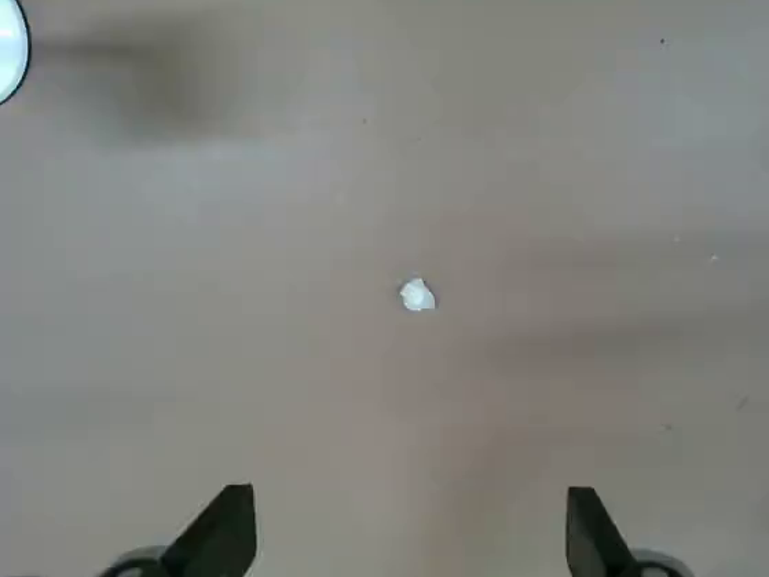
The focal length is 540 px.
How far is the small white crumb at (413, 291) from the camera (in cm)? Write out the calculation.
Actual size ≈ 3.6 cm
Edge pixels: (407, 280), (424, 310)
Size in pixels = sqrt((424 - 407)^2 + (310 - 280)^2) = 34 px
Depth = focal length * actual size / size in pixels = 540 * 3.6 / 34 = 57.2 cm
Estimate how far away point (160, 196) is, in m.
0.536
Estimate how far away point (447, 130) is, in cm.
52.4
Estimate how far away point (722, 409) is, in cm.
59.8
